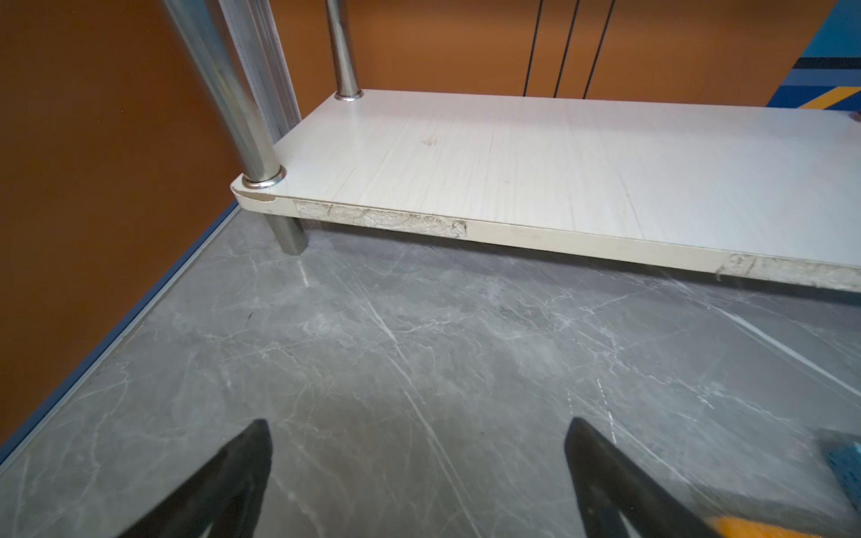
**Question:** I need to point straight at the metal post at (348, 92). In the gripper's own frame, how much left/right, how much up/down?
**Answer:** left by 0.071 m, up by 0.097 m

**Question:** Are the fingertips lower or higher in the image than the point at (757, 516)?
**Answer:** higher

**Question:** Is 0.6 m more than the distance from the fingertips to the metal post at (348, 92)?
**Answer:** yep

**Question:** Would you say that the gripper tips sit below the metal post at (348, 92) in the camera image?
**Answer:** yep

